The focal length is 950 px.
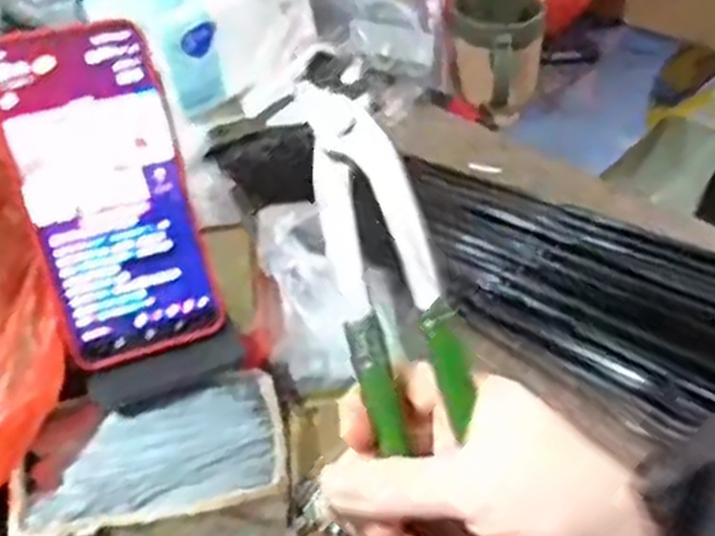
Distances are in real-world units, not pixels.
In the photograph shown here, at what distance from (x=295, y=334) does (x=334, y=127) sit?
0.243 meters

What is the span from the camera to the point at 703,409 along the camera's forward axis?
529 millimetres

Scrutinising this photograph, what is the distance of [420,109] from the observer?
0.822m

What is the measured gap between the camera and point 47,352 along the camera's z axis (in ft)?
1.621

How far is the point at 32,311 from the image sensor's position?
49.4 centimetres

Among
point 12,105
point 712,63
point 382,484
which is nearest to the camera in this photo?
point 382,484

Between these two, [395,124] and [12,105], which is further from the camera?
[395,124]

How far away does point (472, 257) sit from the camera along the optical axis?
2.057 feet

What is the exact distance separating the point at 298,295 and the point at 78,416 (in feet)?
0.437

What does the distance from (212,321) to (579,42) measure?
630mm

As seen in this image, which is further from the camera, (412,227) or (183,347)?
(183,347)

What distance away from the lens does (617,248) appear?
626mm

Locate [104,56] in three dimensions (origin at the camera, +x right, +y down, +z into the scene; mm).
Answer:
(-121, -103, 491)

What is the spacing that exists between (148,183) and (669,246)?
0.345 metres

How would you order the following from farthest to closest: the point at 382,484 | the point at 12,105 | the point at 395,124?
the point at 395,124 → the point at 12,105 → the point at 382,484

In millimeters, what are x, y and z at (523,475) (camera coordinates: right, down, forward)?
(53, 67, 299)

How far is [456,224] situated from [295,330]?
0.146 meters

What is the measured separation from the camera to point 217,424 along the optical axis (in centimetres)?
51.2

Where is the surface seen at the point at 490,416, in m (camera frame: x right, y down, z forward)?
(0.045, 0.050, 0.318)

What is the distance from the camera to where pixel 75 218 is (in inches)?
19.56

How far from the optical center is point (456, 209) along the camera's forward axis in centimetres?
65.1

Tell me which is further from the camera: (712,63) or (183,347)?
(712,63)

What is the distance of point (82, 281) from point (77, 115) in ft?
0.268
